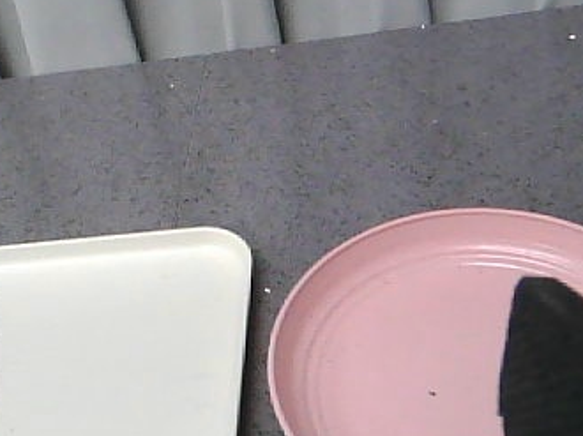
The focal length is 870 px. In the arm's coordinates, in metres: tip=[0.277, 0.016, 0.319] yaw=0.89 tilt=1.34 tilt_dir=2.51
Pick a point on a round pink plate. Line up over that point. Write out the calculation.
Round pink plate: at (391, 330)
Going straight down, the gripper lands: below the picture
Gap right in the picture ≈ 0.028 m
Gap up in the picture ≈ 0.228 m
Picture right, in the arm's axes = (cos(yaw), sin(yaw)) = (cos(0.89), sin(0.89)) = (0.629, 0.777)
Picture up, in the arm's axes = (-sin(yaw), cos(yaw)) = (-0.777, 0.629)
Move = gap right · picture right + gap up · picture up = 0.028 · (0.629, 0.777) + 0.228 · (-0.777, 0.629) = (-0.160, 0.165) m
Goal = tip + move = (0.277, 0.016) + (-0.160, 0.165) = (0.117, 0.181) m
Distance to move = √((-0.160)² + 0.165²) = 0.230 m
Lined up to begin with (within 0.02 m)? 0.230 ≥ 0.02, so no
